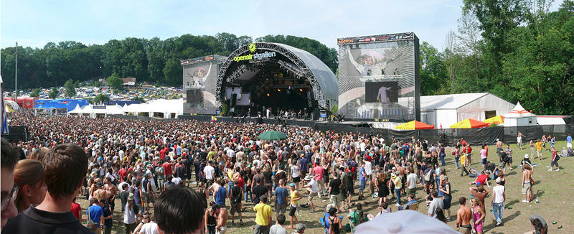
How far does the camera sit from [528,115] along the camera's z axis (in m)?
24.9

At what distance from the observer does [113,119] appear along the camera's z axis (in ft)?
141

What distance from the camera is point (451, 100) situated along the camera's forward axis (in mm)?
32188

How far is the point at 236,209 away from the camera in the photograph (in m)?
10.1

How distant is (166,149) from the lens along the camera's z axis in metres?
15.9

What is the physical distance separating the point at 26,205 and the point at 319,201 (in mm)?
11252

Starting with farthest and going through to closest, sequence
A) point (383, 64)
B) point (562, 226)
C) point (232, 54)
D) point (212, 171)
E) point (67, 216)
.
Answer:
point (232, 54) → point (383, 64) → point (212, 171) → point (562, 226) → point (67, 216)

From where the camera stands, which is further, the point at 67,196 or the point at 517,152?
the point at 517,152

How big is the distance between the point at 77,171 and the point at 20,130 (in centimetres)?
2793

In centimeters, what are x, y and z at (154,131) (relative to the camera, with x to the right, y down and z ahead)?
(-960, 107, 2530)

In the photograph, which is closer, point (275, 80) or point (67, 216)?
point (67, 216)

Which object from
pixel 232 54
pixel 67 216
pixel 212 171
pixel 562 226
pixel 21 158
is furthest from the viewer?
pixel 232 54

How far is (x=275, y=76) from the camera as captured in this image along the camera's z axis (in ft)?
151

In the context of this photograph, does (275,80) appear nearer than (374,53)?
No

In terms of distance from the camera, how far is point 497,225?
9812 mm

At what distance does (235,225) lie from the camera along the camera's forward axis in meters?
10.2

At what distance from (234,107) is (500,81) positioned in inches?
1304

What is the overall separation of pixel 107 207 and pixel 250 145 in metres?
9.91

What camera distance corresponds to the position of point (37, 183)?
81.7 inches

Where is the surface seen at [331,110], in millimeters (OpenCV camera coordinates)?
(4899, -677, 38719)

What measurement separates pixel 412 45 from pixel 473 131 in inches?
453

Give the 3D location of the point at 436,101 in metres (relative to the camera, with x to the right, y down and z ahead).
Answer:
(14.53, -1.50, 33.88)

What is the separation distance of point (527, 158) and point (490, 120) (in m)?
16.7
